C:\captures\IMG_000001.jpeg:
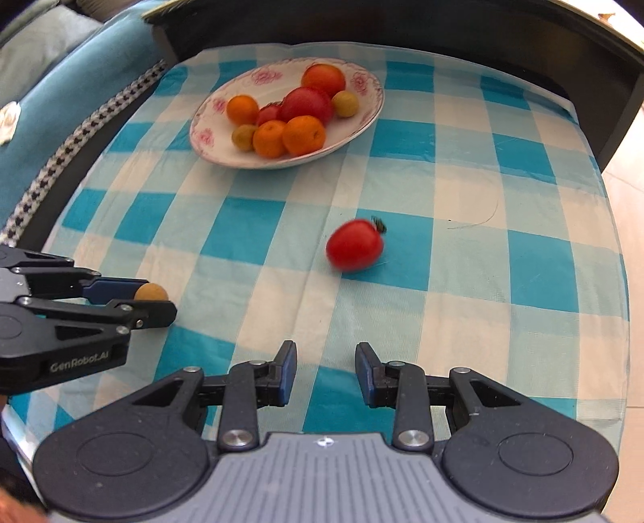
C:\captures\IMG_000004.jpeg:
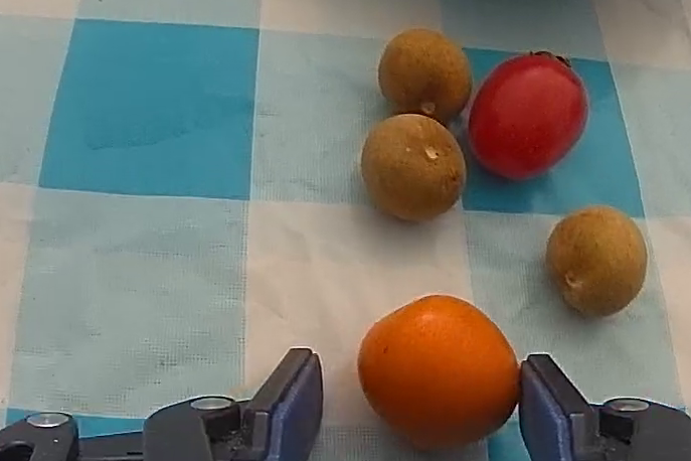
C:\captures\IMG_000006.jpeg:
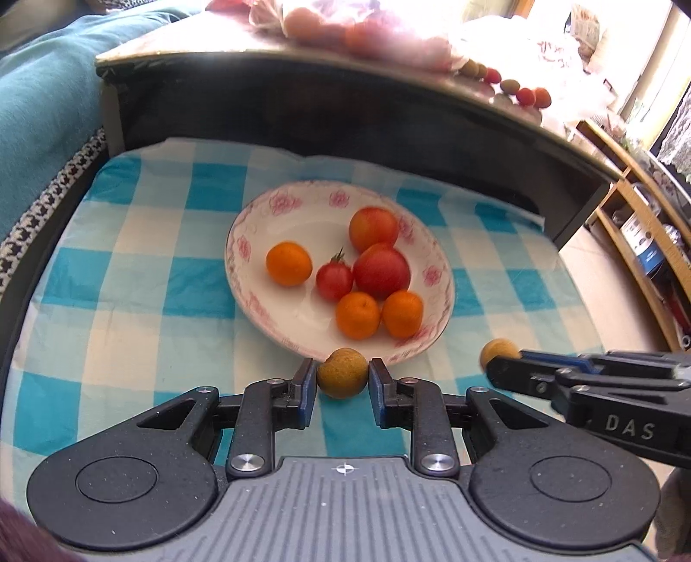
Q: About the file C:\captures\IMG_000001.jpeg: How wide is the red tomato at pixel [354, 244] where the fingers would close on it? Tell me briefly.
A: The red tomato at pixel [354, 244] has a width of 36 millimeters.
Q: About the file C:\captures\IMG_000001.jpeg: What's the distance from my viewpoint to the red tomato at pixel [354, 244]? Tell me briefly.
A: In camera coordinates, the red tomato at pixel [354, 244] has a depth of 174 millimeters.
